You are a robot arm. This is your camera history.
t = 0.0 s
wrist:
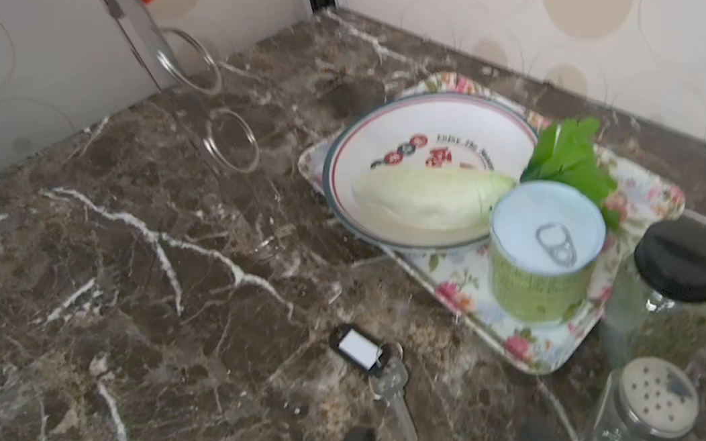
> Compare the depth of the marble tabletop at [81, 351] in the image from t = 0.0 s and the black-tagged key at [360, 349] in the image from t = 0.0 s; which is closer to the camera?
black-tagged key
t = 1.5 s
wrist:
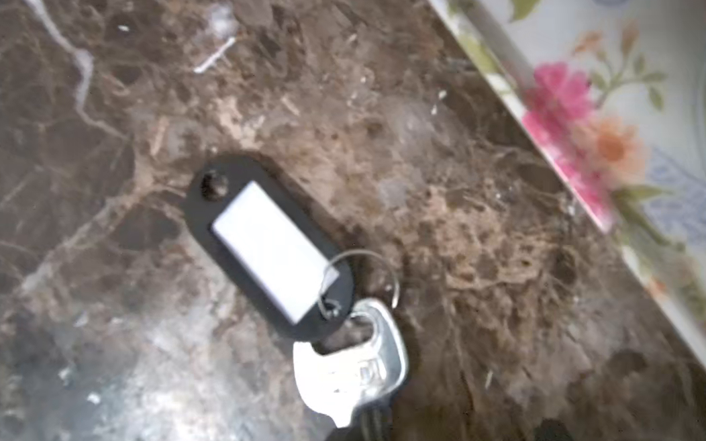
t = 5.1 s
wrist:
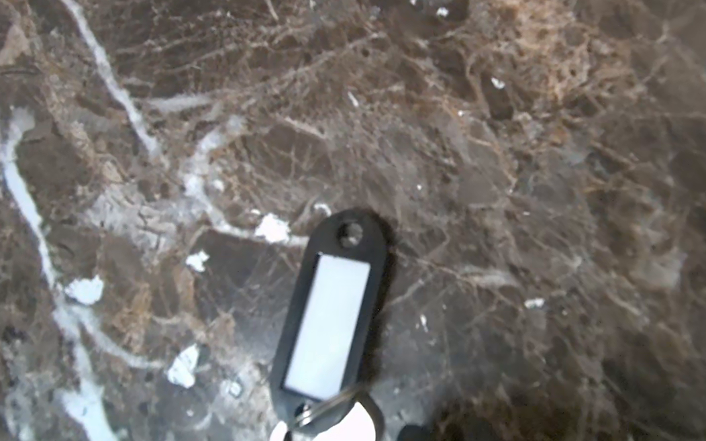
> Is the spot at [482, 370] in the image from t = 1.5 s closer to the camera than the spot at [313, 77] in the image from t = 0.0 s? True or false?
true
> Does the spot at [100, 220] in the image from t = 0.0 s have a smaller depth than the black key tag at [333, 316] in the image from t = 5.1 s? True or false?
false
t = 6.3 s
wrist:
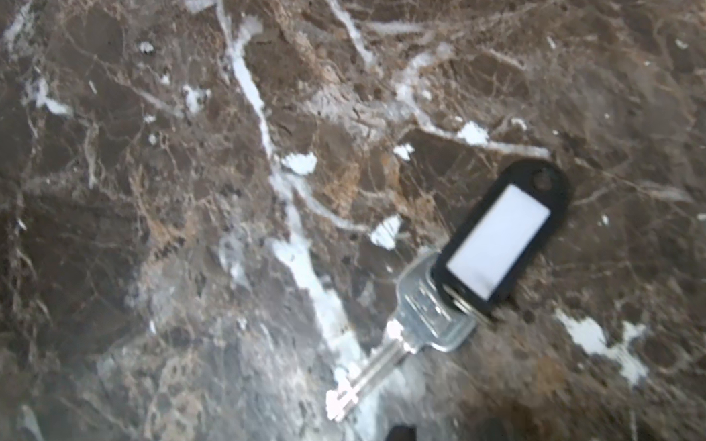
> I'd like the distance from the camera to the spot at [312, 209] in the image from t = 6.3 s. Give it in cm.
15.1
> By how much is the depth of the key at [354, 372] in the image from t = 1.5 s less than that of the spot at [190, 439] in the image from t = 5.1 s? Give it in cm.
2.1
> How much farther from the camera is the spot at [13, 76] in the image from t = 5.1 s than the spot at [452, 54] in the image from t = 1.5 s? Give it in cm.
6.7
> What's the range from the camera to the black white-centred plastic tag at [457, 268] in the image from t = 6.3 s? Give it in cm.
12.4
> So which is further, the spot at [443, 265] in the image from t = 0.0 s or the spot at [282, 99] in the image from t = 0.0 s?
spot at [282, 99] in the image from t = 0.0 s
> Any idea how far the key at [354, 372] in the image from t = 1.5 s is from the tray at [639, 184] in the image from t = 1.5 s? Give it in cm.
7.5
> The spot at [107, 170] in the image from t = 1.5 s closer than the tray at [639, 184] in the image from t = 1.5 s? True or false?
false
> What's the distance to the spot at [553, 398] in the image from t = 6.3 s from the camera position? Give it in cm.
11.0
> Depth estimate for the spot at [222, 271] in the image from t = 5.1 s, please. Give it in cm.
13.0
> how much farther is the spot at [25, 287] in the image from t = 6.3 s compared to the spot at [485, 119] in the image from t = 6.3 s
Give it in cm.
5.1
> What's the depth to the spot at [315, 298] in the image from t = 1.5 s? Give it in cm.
10.7
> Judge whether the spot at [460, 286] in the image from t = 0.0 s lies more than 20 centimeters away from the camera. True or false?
true
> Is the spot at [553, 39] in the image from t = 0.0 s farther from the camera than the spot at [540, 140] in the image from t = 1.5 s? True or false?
true
